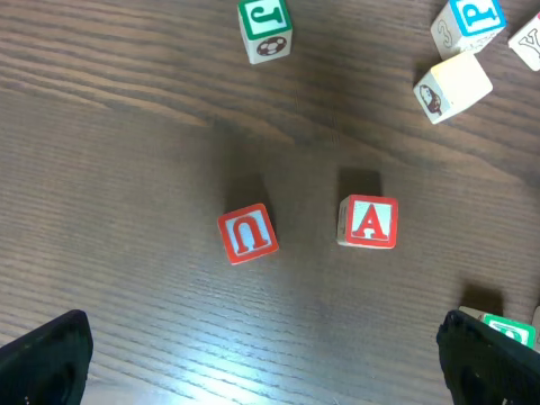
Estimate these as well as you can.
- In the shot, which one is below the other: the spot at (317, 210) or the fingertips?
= the fingertips
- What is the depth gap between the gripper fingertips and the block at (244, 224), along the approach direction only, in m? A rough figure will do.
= 0.12
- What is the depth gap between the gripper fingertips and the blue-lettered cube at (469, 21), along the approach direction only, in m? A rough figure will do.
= 0.19
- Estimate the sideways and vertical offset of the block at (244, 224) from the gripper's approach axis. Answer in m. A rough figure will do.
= 0.01 to the left / 0.04 down
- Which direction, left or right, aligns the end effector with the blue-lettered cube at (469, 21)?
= right
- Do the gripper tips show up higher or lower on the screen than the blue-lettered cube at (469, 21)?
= lower
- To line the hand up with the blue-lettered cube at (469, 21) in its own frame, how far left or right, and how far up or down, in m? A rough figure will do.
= 0.13 to the right / 0.07 up
